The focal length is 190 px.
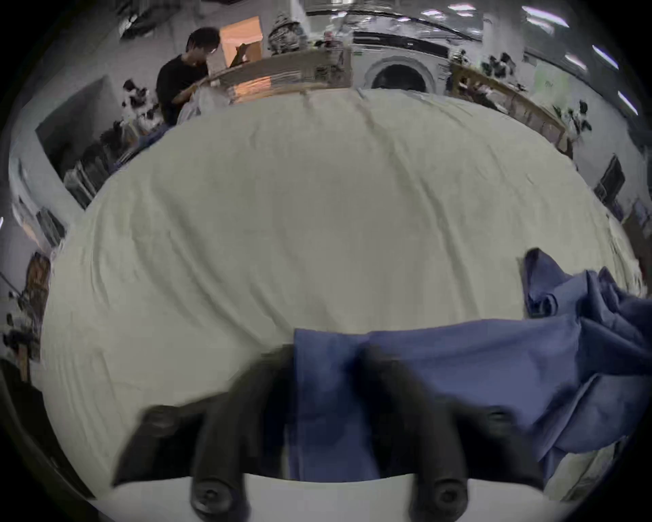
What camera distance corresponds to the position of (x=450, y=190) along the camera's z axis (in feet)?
0.548

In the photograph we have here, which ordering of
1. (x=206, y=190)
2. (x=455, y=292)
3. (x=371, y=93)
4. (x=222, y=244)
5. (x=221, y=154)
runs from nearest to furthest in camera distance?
(x=455, y=292)
(x=222, y=244)
(x=206, y=190)
(x=221, y=154)
(x=371, y=93)

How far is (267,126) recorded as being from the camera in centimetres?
28.1

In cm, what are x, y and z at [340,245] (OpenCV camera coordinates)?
(1.0, -1.2, 14.3)

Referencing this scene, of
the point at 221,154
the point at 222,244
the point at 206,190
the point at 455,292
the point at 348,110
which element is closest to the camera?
the point at 455,292

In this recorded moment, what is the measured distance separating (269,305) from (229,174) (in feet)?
0.581

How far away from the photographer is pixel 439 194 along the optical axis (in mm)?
164

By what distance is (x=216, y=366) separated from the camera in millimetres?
103

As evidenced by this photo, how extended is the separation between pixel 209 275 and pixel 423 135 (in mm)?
331

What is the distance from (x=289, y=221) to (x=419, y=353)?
0.134 metres

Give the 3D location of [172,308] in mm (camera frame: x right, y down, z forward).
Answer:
(-125, 38, 122)

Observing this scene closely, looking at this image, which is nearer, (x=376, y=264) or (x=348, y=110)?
(x=376, y=264)

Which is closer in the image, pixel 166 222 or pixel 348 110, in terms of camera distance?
pixel 166 222

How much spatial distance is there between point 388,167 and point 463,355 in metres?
0.189

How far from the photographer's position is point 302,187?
0.583 feet

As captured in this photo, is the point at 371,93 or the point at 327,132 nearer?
the point at 327,132

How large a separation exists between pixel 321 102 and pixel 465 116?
358 mm

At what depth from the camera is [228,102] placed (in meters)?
0.885

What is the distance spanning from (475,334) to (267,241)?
0.159 m

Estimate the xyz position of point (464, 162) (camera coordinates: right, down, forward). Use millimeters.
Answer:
(186, -133, 195)

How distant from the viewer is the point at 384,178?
0.585ft

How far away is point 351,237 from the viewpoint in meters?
0.146

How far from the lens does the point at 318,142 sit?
226mm
